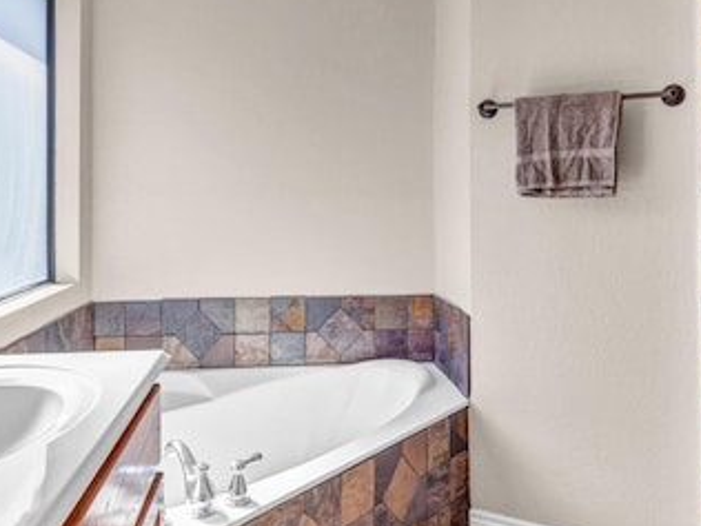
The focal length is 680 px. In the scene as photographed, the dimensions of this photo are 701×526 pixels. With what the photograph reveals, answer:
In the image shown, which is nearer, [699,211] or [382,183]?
[699,211]

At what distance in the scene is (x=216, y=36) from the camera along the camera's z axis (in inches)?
107

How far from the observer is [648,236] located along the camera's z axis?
213cm

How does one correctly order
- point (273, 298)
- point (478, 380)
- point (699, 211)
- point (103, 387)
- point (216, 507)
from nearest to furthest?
point (103, 387)
point (216, 507)
point (699, 211)
point (478, 380)
point (273, 298)

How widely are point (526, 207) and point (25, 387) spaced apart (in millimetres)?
1667

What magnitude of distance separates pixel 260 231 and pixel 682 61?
168 centimetres

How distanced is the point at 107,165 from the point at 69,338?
2.32 ft

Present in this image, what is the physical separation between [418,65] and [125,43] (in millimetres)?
1218

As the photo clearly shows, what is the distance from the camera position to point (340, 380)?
2.74 metres

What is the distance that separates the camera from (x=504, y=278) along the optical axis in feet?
7.64

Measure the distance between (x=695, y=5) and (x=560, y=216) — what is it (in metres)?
0.75

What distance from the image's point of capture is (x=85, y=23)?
2557 mm

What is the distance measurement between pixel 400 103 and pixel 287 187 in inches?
23.6

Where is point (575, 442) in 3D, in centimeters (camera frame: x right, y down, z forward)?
(73, 58, 230)

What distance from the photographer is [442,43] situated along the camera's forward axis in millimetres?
2705

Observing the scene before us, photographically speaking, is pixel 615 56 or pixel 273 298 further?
pixel 273 298

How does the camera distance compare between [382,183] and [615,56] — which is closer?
[615,56]

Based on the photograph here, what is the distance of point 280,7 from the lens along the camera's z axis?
9.00 ft

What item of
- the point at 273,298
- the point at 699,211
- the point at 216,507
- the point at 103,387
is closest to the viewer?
the point at 103,387

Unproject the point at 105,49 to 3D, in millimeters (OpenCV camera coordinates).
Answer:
(-998, -871, 2677)

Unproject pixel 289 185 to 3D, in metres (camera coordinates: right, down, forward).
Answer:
(-0.26, -0.33, 2.83)

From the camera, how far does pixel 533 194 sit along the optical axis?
2.22 m

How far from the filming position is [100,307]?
9.12ft
